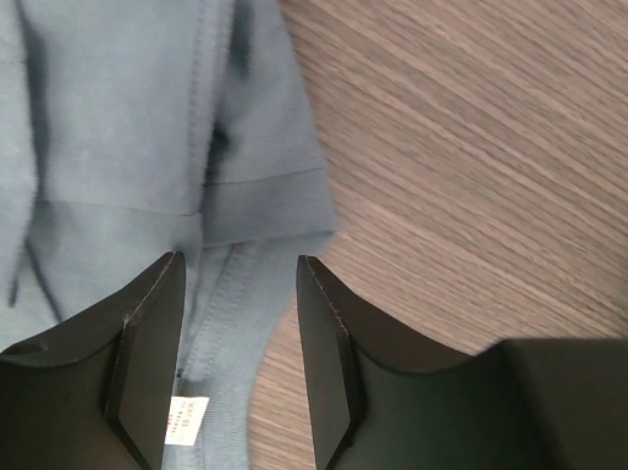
Point to a small white label, then give the depth in centimeters.
(182,421), 18 cm
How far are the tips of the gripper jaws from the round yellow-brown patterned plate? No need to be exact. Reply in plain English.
I can't answer that: there isn't a round yellow-brown patterned plate in the photo.
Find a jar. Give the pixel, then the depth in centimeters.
This image doesn't seem to have a jar in it.
